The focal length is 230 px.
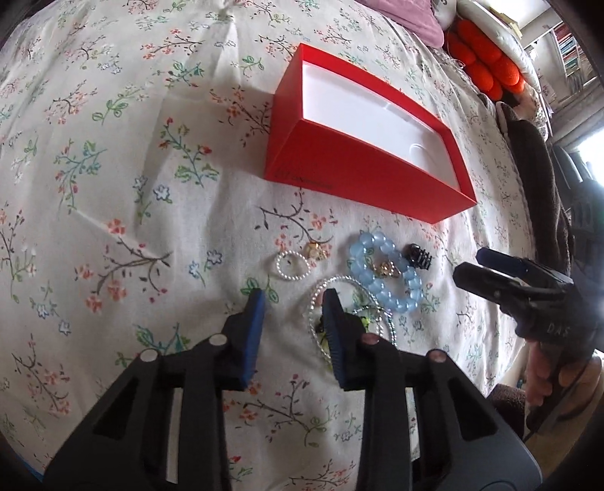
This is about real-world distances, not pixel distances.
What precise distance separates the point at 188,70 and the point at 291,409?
254mm

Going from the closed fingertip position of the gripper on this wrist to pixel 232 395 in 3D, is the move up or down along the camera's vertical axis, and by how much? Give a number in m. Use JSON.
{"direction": "down", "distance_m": 0.052}

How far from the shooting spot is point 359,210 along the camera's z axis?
0.171m

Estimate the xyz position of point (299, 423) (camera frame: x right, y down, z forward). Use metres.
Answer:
(0.004, 0.115, 0.110)

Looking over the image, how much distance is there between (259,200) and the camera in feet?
0.463

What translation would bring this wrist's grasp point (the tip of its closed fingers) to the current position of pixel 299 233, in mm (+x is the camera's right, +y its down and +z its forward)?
(5, -37, 17)

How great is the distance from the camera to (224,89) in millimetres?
148

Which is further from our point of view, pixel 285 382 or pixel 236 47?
pixel 236 47

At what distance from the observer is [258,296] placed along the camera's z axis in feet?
0.358

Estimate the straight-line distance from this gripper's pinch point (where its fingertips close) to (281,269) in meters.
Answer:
0.019

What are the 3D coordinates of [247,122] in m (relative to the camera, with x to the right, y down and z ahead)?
(-0.032, -0.083, 0.151)

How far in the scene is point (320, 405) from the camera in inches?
4.63

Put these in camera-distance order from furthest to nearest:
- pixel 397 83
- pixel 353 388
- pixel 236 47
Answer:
pixel 397 83 > pixel 236 47 > pixel 353 388

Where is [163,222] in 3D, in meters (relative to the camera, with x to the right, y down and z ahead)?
(-0.069, -0.008, 0.112)

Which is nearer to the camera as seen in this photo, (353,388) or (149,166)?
(353,388)

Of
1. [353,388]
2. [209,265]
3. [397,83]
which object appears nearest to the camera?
[353,388]

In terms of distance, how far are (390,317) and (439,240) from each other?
0.103m

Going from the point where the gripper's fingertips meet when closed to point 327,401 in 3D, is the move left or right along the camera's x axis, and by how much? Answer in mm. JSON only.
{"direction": "right", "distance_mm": 23}

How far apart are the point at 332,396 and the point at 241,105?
8.40 inches

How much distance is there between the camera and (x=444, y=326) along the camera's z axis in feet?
0.576

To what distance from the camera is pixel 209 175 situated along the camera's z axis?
13.1cm

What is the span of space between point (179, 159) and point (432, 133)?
228mm

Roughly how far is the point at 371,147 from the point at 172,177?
11.2 cm

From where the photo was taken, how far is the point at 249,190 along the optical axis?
0.140m

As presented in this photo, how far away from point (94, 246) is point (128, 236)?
2.2 cm

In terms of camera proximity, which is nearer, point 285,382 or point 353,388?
point 353,388

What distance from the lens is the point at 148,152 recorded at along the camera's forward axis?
0.114m
